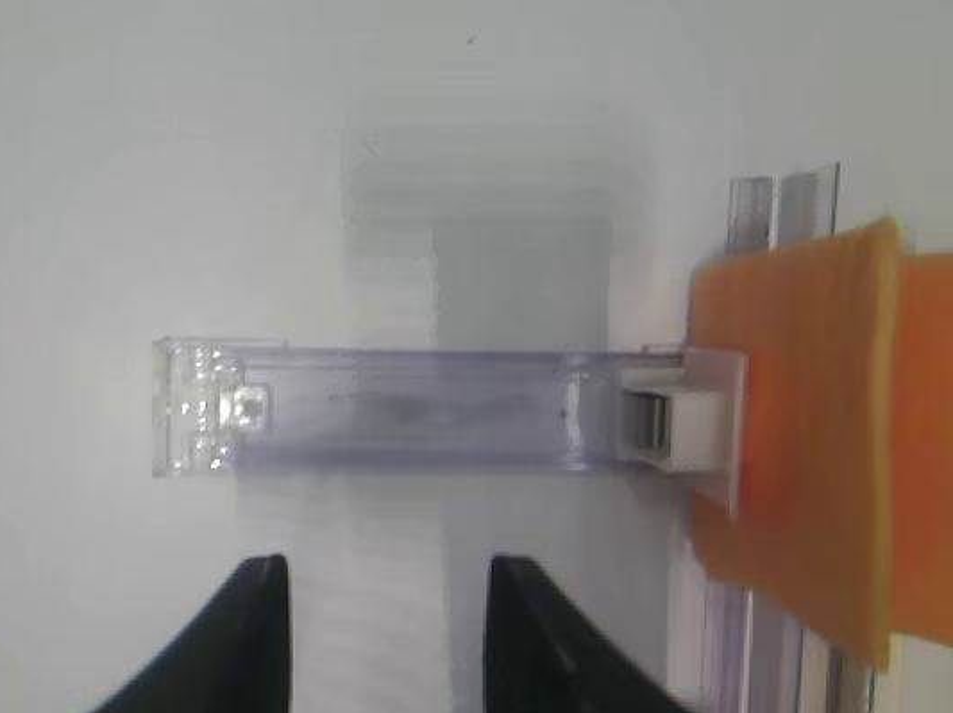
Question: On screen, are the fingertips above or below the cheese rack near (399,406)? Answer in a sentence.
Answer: In the image, the fingertips are below the cheese rack near (399,406).

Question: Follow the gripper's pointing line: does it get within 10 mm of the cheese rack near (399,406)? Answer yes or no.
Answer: No

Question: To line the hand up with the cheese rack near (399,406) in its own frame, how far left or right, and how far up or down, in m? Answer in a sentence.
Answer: The alignment correction needed for the cheese rack near (399,406) in gripper coordinates is 0.01 m to the right and 0.03 m down.

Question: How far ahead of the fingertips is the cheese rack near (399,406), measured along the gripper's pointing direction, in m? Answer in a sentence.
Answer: Along where the gripper points, the separation between its tips and the cheese rack near (399,406) is 0.14 m.

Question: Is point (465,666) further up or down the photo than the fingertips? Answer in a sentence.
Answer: In the photo, point (465,666) appears further down.

